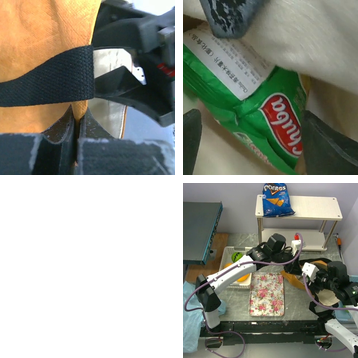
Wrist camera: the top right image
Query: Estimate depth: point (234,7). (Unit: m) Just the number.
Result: 0.076
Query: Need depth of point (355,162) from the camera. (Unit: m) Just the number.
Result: 0.072
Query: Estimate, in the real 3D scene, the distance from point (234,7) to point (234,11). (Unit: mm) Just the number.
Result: 1
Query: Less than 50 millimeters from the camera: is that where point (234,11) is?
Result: No.
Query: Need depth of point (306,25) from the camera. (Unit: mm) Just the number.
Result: 74
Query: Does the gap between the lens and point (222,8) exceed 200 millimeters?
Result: No.
